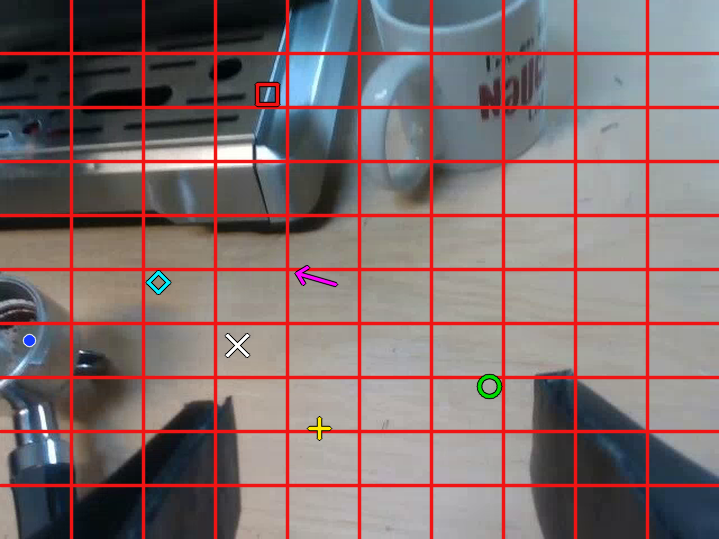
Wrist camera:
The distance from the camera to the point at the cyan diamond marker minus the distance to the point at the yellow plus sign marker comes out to 3 inches.
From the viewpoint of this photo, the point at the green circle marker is 12 inches away.
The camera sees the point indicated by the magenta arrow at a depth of 14 inches.
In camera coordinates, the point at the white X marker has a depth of 14 inches.
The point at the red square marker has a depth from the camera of 14 inches.
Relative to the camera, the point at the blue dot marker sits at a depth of 13 inches.
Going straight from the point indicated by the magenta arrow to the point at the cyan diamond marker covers 3 inches.
